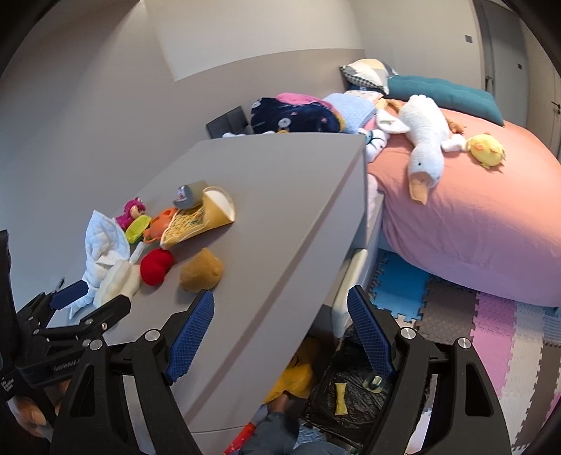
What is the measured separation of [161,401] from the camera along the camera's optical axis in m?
0.042

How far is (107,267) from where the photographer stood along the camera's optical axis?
236 mm

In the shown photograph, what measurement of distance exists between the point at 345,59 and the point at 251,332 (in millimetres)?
2060

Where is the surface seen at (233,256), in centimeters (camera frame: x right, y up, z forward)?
(-4.9, -2.2, 22.0)

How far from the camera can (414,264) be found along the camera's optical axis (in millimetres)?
802

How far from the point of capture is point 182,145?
21.65 inches

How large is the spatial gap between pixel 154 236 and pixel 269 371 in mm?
226

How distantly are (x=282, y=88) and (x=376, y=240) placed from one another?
782 mm

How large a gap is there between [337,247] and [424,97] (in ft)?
3.837

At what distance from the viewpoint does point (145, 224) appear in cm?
28.0

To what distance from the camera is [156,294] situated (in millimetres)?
210

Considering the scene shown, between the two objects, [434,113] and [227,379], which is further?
[434,113]

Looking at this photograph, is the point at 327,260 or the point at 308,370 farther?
the point at 308,370

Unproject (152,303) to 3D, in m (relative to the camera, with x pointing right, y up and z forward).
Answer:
(-0.143, -0.076, 0.202)

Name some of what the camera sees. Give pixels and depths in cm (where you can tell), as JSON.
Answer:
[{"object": "pink cover", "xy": [491, 210]}, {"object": "pink doll", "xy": [133, 210], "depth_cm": 32.3}, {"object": "white plush goose", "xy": [424, 140], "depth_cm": 64.1}, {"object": "black trash bag", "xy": [354, 396], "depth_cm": 58.8}]

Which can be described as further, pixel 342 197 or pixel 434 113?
pixel 434 113

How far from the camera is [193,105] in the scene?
1.730 feet

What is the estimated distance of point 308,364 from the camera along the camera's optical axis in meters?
0.705
